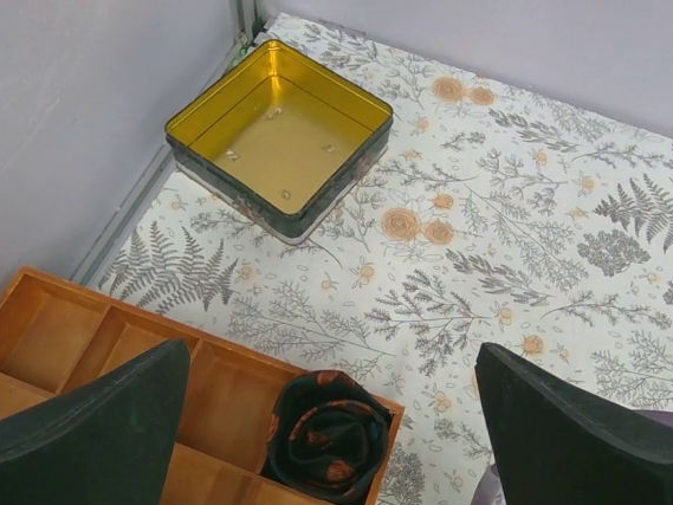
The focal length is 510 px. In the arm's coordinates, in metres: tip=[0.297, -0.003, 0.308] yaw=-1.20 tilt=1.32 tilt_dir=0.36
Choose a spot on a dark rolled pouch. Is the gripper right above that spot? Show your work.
Dark rolled pouch: at (329, 432)
Where the gripper would land: (322, 461)
Offset right in the image ≈ 0.004 m
Offset up in the image ≈ 0.021 m
Image right, in the arm's axes = (cos(yaw), sin(yaw)) = (cos(-1.20), sin(-1.20)) = (0.362, -0.932)
Image up, in the arm's axes = (-sin(yaw), cos(yaw)) = (0.932, 0.362)
Move = offset right × image right + offset up × image up = 0.004 × (0.362, -0.932) + 0.021 × (0.932, 0.362) = (0.021, 0.004) m
Target = tip + move = (0.297, -0.003) + (0.021, 0.004) = (0.318, 0.001) m
Distance to move = √(0.021² + 0.004²) = 0.021 m
Lined up (within 0.02 m)? 0.021 ≥ 0.02, so no
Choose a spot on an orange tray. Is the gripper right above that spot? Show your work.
Orange tray: at (51, 344)
Where the gripper would land: (322, 461)
Offset right in the image ≈ -0.240 m
Offset up in the image ≈ 0.102 m
Image right, in the arm's axes = (cos(yaw), sin(yaw)) = (cos(-1.20), sin(-1.20)) = (0.362, -0.932)
Image up, in the arm's axes = (-sin(yaw), cos(yaw)) = (0.932, 0.362)
Move = offset right × image right + offset up × image up = -0.240 × (0.362, -0.932) + 0.102 × (0.932, 0.362) = (0.008, 0.261) m
Target = tip + move = (0.297, -0.003) + (0.008, 0.261) = (0.305, 0.258) m
Distance to move = √(0.008² + 0.261²) = 0.261 m
Lined up (within 0.02 m)? 0.261 ≥ 0.02, so no
